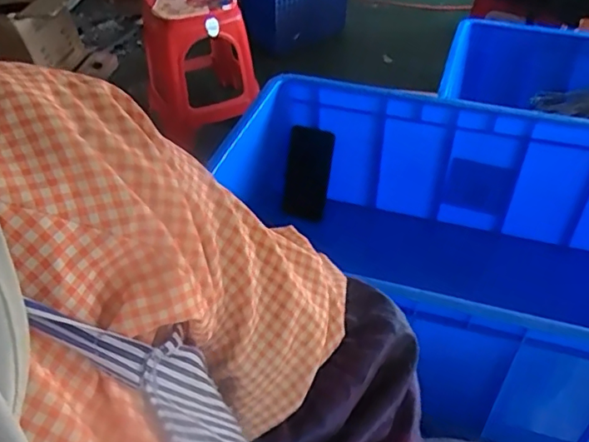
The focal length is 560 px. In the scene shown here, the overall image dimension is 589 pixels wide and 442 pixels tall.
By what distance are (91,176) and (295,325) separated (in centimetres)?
14.1

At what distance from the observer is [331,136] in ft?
3.143

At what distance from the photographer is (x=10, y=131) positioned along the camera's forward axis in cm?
21.0

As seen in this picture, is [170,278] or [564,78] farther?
[564,78]

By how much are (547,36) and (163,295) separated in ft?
5.150

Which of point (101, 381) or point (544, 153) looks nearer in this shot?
point (101, 381)

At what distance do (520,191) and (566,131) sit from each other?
130 millimetres

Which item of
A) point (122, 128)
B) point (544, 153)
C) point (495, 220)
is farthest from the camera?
point (495, 220)

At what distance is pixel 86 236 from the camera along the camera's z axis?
0.209m

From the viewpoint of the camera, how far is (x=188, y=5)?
1918 millimetres

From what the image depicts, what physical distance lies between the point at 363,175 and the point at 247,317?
74.2cm

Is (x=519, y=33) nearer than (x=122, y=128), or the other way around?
(x=122, y=128)

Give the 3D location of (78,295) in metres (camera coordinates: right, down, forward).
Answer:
(-0.080, 0.028, 0.208)

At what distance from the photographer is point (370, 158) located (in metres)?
0.978

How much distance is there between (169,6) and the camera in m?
1.891

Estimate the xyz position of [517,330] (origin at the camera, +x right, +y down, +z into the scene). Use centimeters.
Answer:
(22.5, 11.1, 55.5)

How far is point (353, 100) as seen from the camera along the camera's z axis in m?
0.923

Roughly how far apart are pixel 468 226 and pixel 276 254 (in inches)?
30.22

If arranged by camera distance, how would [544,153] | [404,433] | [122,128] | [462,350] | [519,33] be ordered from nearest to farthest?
[122,128], [404,433], [462,350], [544,153], [519,33]

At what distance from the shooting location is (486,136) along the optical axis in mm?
878

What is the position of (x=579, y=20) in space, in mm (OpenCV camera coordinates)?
(850, -598, 1651)

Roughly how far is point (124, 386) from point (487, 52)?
1.599 metres

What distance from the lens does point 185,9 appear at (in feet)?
6.244
